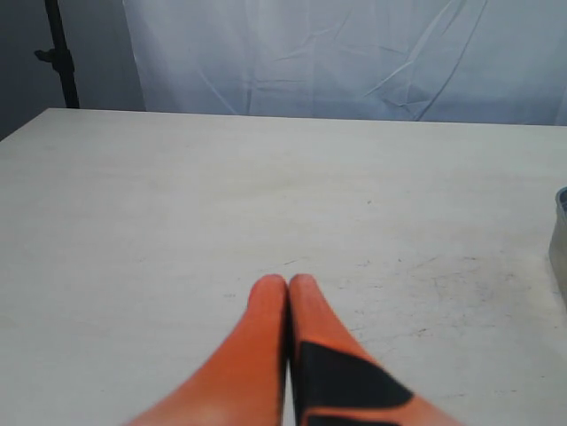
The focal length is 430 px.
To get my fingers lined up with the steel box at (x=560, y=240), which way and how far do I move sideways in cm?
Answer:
right: 23.4 cm
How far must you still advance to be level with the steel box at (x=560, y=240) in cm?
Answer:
around 23.4 cm
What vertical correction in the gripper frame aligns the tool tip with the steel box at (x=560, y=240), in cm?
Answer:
down: 9.6 cm
